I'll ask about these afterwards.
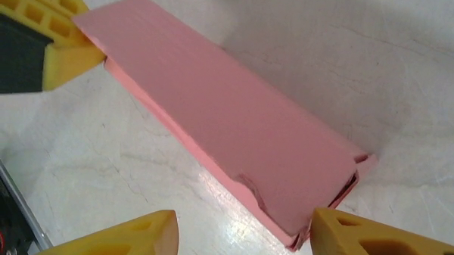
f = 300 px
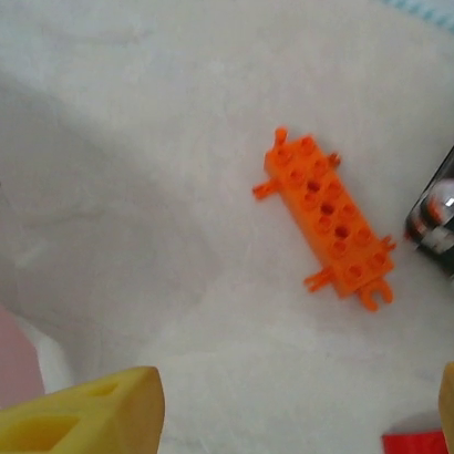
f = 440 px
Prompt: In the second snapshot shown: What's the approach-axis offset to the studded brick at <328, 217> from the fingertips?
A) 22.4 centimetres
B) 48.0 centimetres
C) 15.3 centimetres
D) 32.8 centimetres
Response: C

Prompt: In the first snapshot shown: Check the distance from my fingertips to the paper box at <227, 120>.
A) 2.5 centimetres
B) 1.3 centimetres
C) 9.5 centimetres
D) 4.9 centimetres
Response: D

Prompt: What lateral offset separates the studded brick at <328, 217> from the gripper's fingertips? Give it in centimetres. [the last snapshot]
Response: Right by 1.7 centimetres

